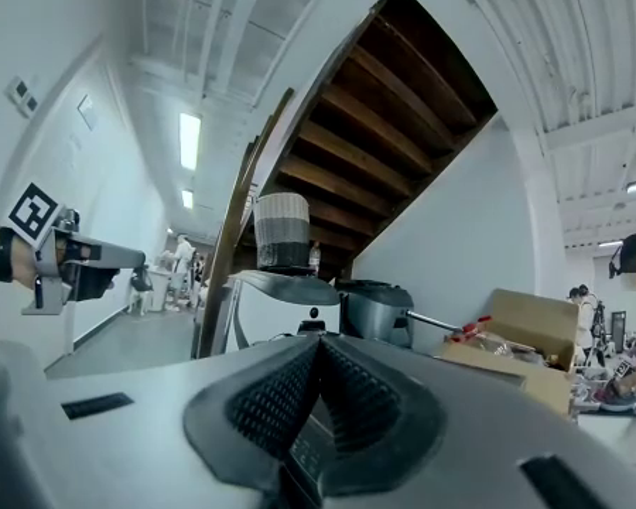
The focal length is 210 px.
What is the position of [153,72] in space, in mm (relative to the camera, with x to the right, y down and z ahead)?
(-1309, -1359, 1060)

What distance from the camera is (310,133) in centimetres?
122.3

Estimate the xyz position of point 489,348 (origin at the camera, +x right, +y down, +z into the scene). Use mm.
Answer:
(722, 422, 737)

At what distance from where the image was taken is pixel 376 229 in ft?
6.86

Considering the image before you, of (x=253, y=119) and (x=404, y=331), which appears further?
(x=253, y=119)

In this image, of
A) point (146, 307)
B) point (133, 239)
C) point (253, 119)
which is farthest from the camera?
point (146, 307)

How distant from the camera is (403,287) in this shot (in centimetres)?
184.8

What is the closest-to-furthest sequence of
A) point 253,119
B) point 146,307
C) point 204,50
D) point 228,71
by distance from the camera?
point 204,50 → point 228,71 → point 253,119 → point 146,307

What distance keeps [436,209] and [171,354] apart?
305.8 centimetres

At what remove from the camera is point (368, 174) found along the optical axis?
156.0cm

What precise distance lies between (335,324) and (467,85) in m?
1.88

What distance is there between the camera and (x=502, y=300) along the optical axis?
1.15 metres

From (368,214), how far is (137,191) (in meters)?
2.96

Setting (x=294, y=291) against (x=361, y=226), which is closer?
(x=294, y=291)

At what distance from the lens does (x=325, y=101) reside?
41.49 inches

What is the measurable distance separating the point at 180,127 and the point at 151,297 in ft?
9.77

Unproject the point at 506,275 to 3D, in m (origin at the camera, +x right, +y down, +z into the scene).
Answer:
(1.293, 0.178, 1.189)

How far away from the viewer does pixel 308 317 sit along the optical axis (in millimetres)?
999

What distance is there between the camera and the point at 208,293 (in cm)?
175.9

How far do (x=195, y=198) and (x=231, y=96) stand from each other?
273.9 centimetres

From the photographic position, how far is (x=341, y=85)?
1.06 m

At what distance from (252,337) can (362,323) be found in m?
0.77

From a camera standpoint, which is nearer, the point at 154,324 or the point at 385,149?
the point at 385,149
